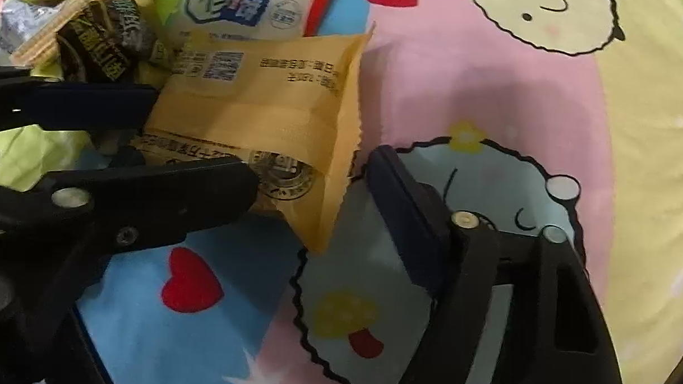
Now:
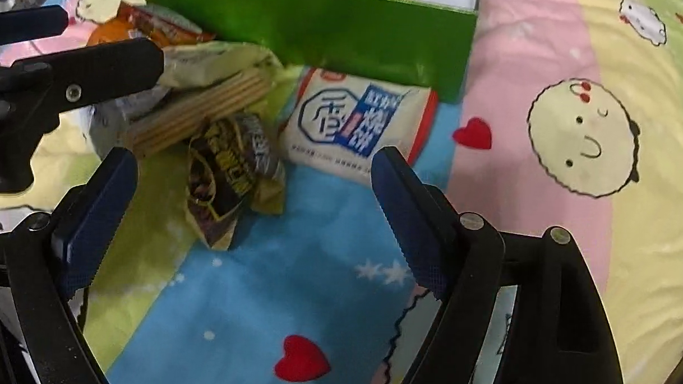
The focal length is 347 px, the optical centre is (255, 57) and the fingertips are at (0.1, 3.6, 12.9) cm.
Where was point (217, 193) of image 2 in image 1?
[88, 79]
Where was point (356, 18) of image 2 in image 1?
out of view
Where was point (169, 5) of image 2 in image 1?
out of view
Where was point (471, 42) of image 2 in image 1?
out of view
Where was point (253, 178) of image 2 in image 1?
[125, 58]
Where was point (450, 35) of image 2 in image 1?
out of view
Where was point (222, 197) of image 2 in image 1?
[95, 84]
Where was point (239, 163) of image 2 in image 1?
[104, 39]
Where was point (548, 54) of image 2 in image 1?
out of view
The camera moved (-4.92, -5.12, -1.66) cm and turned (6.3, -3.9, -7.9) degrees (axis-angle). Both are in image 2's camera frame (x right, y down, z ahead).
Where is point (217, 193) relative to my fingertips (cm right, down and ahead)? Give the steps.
Match in image 1: (88, 79)
Lens distortion: too large to triangulate
Depth: about 15.9 cm
Right of the camera: about -1.8 cm
Down from the camera: about 6.6 cm
From the fingertips = (right, down, depth) - fingertips = (-1.8, 6.6, 15.9) - (0.1, 3.6, 12.9) = (-1.9, 3.0, 3.0) cm
Between the fingers? no
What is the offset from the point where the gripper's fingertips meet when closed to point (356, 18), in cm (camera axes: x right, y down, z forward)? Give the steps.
Match in image 1: out of view, so can't triangulate
Depth: about 18.9 cm
Right of the camera: about 5.7 cm
Down from the camera: about -2.2 cm
From the fingertips = (right, down, depth) - fingertips = (5.7, -2.2, 18.9) - (0.1, 3.6, 12.9) = (5.6, -5.8, 6.0) cm
Between the fingers? no
